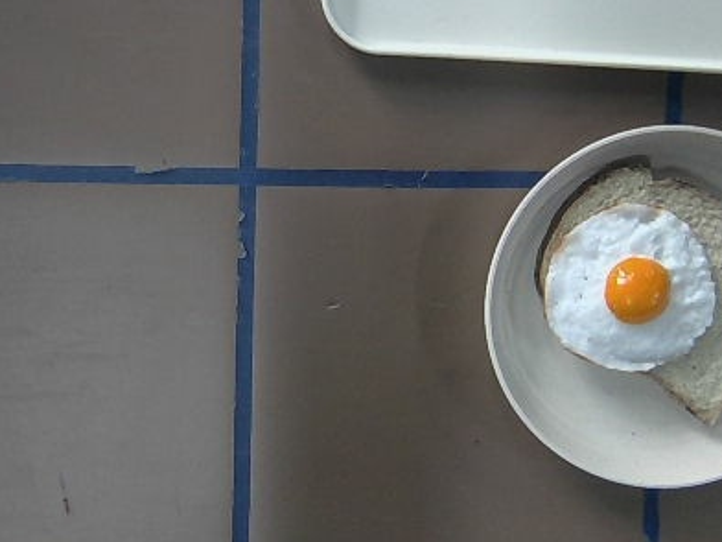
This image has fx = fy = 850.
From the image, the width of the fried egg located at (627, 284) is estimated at 0.091 metres.
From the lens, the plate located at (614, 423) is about 0.490 metres away.
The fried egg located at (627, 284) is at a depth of 0.454 metres.
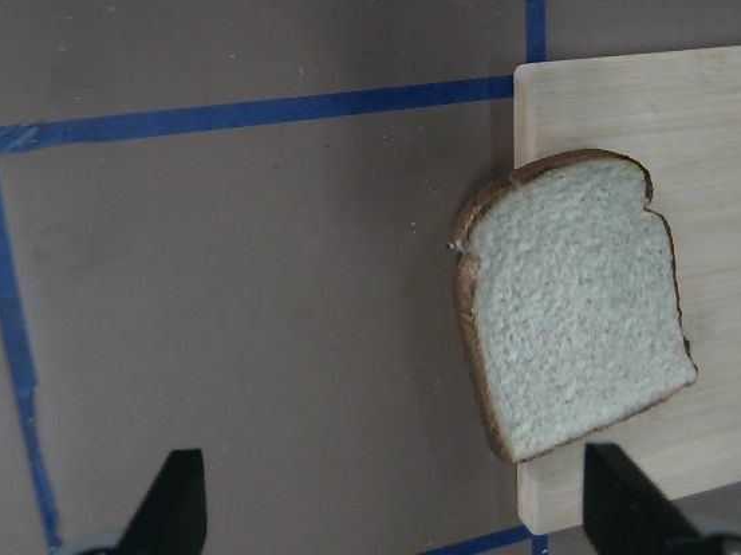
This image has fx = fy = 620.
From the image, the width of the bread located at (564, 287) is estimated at 0.105 metres.
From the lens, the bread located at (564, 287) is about 0.282 metres away.
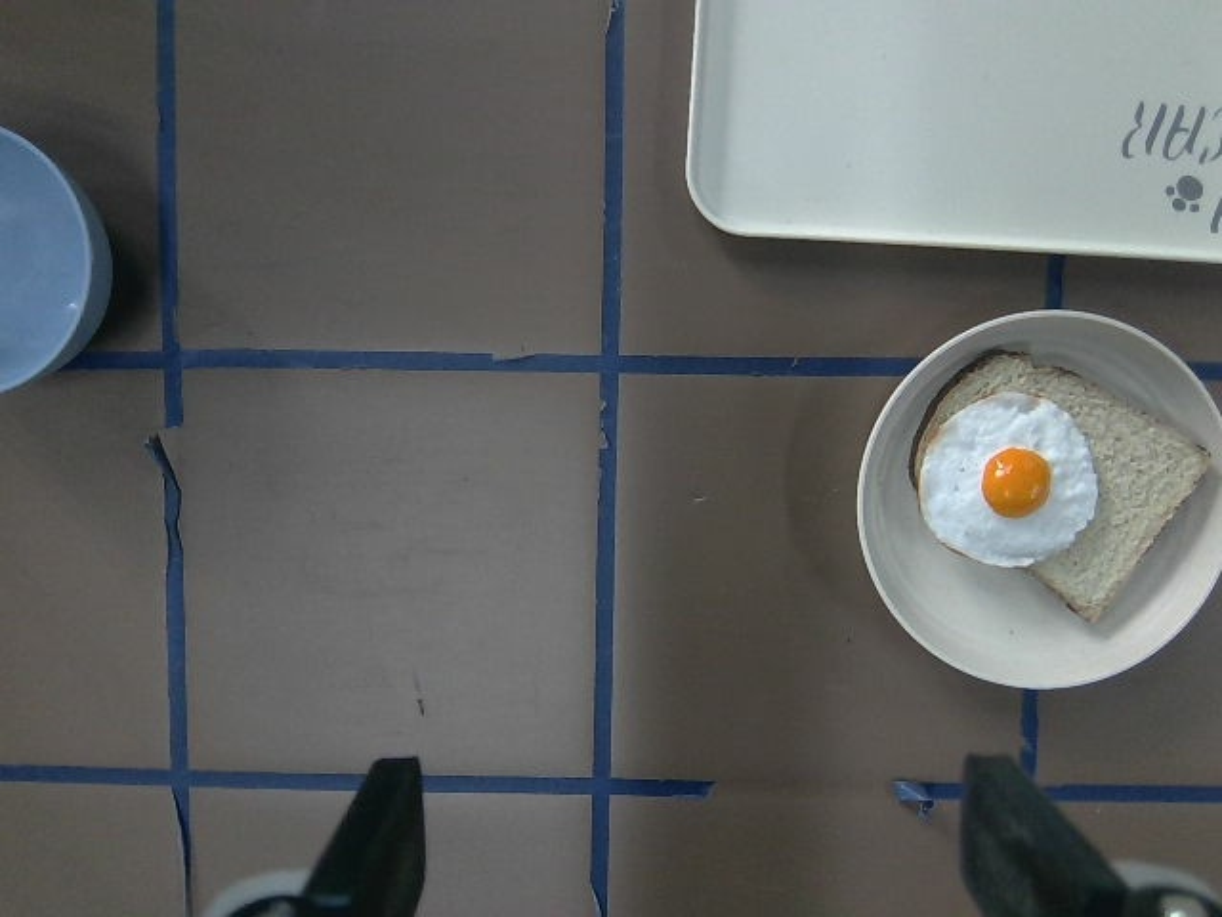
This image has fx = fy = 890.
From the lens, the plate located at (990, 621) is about 0.487 metres away.
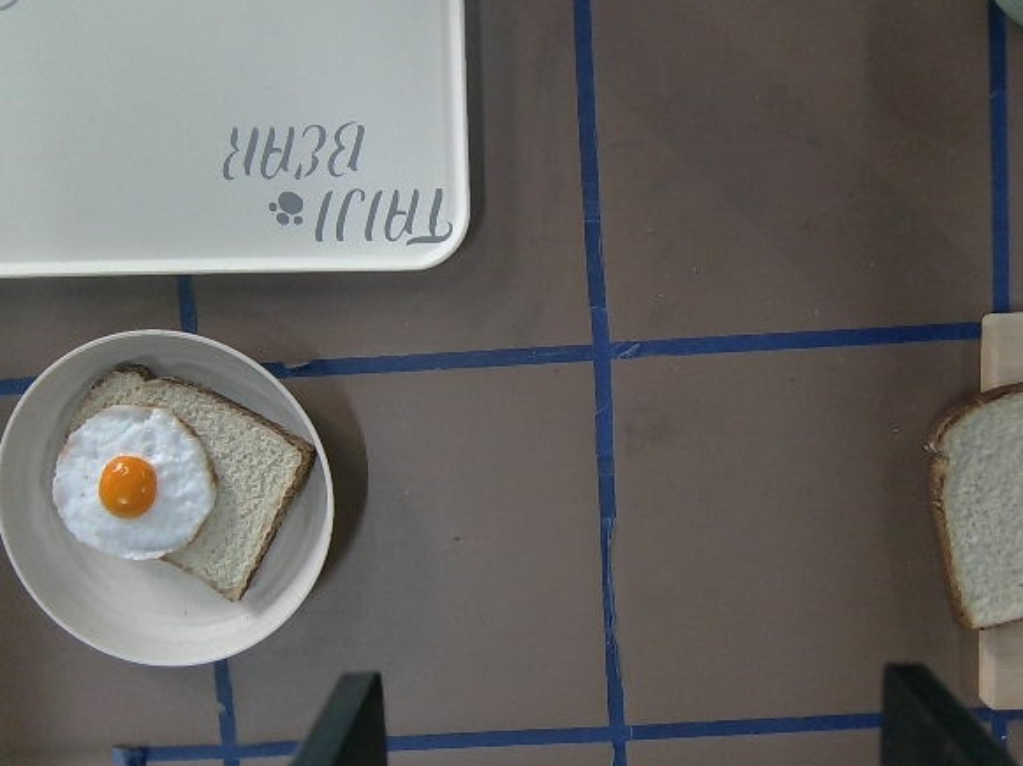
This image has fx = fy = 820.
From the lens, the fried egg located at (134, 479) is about 0.461 metres away.
